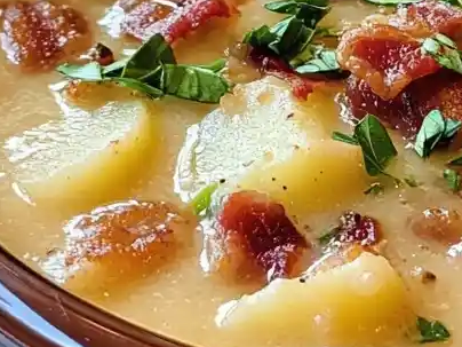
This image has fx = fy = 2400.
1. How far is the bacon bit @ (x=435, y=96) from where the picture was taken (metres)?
0.315 metres from the camera.
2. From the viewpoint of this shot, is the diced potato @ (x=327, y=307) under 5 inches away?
no
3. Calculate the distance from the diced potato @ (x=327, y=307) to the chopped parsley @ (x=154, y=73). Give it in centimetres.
About 5.3 centimetres, straight-line.
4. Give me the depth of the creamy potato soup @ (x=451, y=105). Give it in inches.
Maybe 12.4 inches.
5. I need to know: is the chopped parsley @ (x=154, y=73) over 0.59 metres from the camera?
no
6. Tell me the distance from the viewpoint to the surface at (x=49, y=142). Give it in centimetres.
Roughly 31.5 centimetres from the viewpoint.
